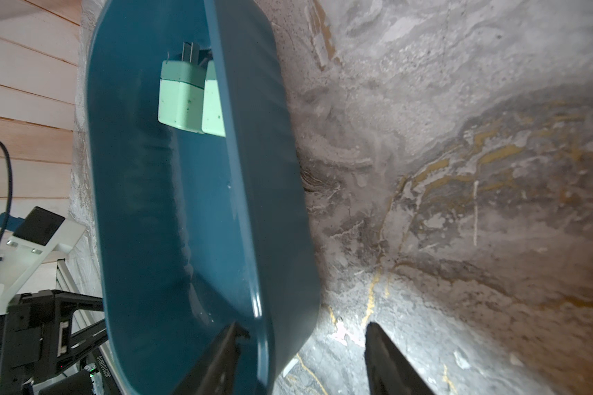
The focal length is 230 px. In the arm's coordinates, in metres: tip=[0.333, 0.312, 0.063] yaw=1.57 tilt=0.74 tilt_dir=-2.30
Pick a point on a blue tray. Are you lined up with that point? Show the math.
Blue tray: at (206, 249)
Spot straight below the gripper: (353, 301)
Offset right in the picture ≈ -0.132 m
Offset up in the picture ≈ 0.015 m
Picture right, in the arm's axes = (cos(yaw), sin(yaw)) = (cos(1.57), sin(1.57)) = (0.001, 1.000)
Picture up, in the arm's axes = (-sin(yaw), cos(yaw)) = (-1.000, 0.001)
Move = offset right · picture right + offset up · picture up = -0.132 · (0.001, 1.000) + 0.015 · (-1.000, 0.001) = (-0.015, -0.132) m
Goal = tip + move = (0.333, 0.312) + (-0.015, -0.132) = (0.318, 0.180) m
Length of the move = √((-0.015)² + (-0.132)²) = 0.133 m
Lined up (within 0.02 m)? 0.133 ≥ 0.02, so no
